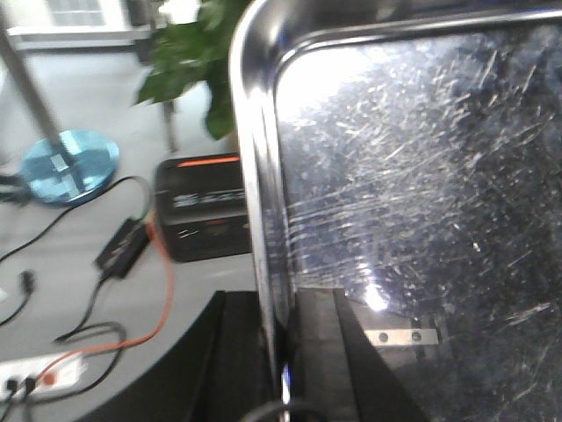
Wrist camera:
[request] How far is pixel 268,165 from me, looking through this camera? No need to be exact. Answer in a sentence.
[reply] Pixel 268,165 sits 16 centimetres from the camera.
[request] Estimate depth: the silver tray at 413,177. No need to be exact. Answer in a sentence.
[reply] The range from the camera to the silver tray at 413,177 is 17 centimetres.
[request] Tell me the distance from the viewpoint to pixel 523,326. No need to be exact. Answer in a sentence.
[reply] From where the picture was taken, pixel 523,326 is about 17 centimetres away.
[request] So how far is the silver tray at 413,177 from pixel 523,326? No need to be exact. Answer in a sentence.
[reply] The Euclidean distance from the silver tray at 413,177 to pixel 523,326 measures 7 centimetres.
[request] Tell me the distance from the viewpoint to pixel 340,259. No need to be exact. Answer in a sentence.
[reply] Seen from the camera, pixel 340,259 lies at a depth of 16 centimetres.
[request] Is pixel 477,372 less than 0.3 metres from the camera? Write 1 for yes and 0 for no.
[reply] 1
